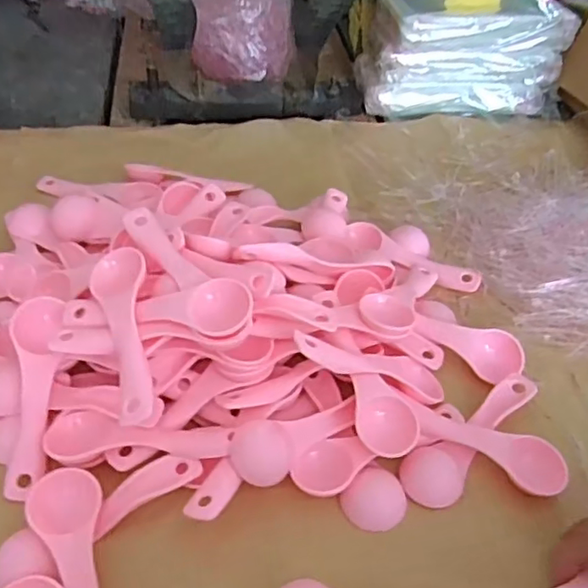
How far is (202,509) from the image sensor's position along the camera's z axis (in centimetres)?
30.9

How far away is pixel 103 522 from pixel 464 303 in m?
0.285

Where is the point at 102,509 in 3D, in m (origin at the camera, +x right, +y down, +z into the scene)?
(-0.099, 0.111, 0.315)

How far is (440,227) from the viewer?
501 mm

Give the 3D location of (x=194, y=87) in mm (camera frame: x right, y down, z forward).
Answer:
(-104, -216, 639)

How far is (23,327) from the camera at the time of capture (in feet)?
1.162

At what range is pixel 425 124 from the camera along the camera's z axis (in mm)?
637

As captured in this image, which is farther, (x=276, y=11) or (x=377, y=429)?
(x=276, y=11)

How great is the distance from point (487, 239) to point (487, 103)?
9.59 inches

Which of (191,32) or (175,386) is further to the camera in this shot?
(191,32)

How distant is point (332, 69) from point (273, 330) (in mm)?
483

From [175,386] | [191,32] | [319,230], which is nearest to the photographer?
[175,386]

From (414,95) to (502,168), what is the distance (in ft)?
0.437

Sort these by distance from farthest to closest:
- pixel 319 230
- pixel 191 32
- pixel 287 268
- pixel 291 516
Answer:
pixel 191 32 → pixel 319 230 → pixel 287 268 → pixel 291 516

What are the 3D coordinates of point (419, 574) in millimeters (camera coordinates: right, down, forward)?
(67, 149, 325)

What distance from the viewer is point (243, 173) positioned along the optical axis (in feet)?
1.881

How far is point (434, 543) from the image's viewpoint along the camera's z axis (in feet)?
1.093

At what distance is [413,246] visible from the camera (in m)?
0.484

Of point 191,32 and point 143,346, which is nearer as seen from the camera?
point 143,346

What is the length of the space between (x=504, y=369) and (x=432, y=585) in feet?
0.477

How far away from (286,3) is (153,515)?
55.8 centimetres

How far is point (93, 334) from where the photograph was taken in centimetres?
34.5

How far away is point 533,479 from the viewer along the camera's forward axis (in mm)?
344
